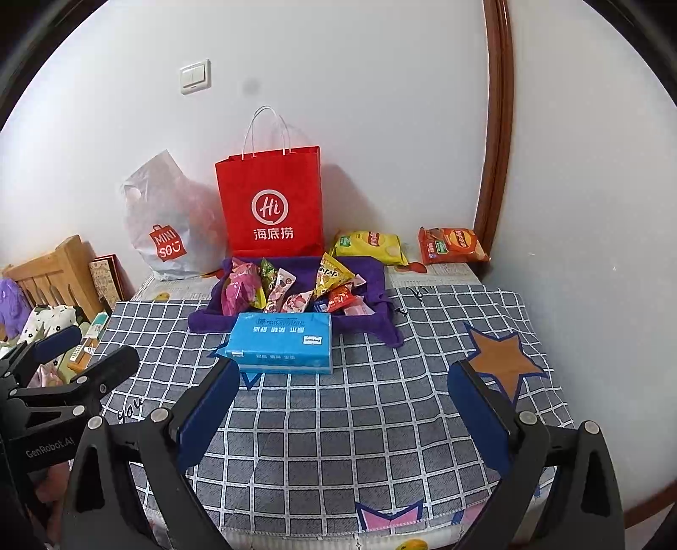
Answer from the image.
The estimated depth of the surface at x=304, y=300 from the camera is 476 millimetres.
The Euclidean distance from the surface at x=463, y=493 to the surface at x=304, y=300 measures 406 millimetres.
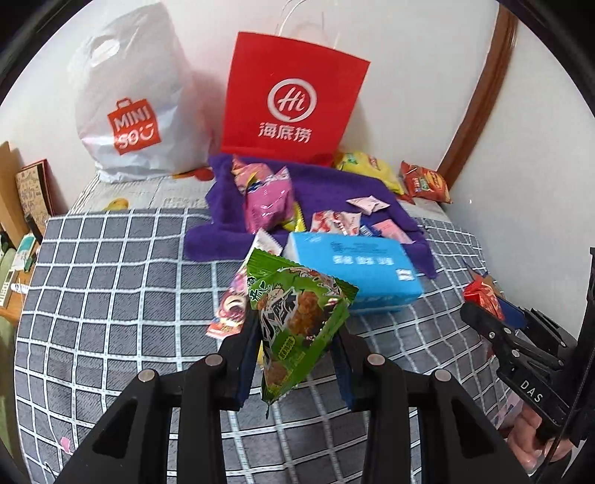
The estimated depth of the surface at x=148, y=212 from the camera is 274 millimetres.
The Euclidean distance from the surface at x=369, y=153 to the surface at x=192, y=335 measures 602 millimetres.
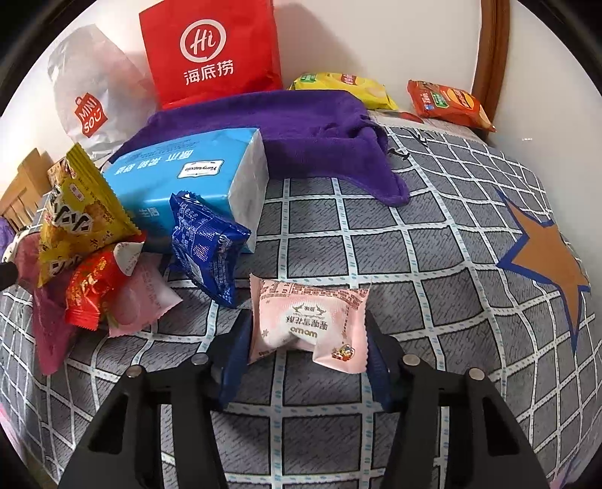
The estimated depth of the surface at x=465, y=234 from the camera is 152 millimetres.
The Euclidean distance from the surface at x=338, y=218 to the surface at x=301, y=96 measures 256 millimetres.
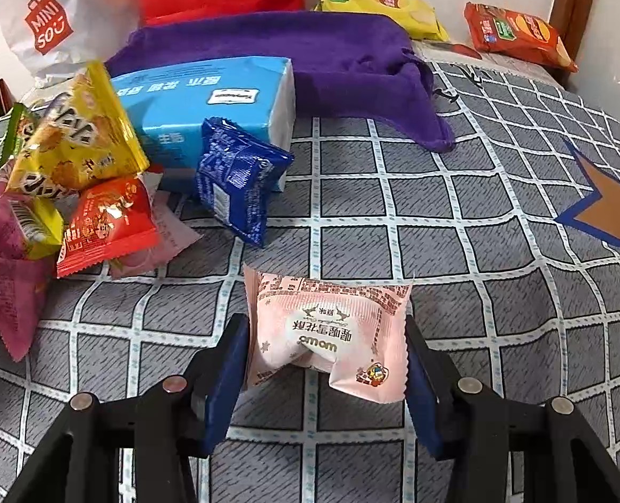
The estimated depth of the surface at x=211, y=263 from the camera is 170 millimetres.
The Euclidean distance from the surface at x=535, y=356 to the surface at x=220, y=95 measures 212 millimetres.
